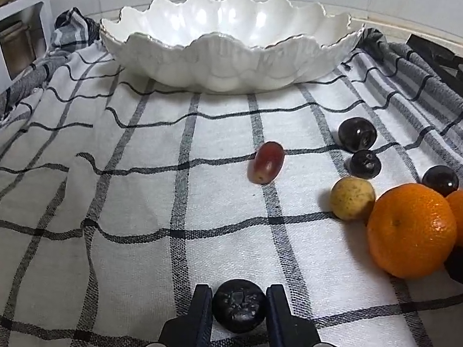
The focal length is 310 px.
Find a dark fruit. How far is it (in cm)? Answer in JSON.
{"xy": [237, 302], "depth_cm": 11.6}
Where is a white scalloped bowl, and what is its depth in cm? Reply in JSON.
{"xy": [237, 44], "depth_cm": 18.9}
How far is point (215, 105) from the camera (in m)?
0.250
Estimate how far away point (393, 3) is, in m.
0.386
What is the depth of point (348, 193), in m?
0.156
